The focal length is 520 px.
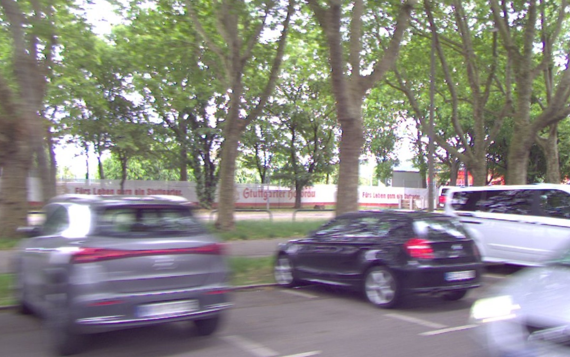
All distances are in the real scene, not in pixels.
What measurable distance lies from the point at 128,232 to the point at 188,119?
37.1 metres

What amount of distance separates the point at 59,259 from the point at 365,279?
458cm

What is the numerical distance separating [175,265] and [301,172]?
3937 centimetres

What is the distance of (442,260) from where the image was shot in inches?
289

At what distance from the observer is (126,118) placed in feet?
122

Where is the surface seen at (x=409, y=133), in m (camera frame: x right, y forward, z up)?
(16.21, 68.65, 5.57)

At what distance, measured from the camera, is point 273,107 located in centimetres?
4227

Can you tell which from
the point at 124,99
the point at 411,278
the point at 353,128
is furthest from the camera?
the point at 124,99

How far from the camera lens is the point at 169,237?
5238 mm

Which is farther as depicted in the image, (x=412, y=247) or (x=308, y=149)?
(x=308, y=149)

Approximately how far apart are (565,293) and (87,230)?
422 cm

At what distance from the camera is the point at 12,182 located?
603 inches

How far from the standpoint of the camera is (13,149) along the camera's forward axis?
15.3 metres

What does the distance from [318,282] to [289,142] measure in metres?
44.2

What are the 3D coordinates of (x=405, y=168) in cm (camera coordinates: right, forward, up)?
(1587, 6964, 128)

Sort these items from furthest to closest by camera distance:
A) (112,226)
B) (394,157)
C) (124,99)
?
1. (394,157)
2. (124,99)
3. (112,226)

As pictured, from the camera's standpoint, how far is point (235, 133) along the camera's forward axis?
1956cm

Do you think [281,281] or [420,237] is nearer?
[420,237]

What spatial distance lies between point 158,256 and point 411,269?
3.85 m

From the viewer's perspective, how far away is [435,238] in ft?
24.8

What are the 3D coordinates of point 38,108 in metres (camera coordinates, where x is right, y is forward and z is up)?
(-4.34, 9.07, 1.18)

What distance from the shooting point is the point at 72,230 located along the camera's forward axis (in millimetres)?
5026

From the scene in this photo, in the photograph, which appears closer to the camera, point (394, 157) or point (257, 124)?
point (257, 124)
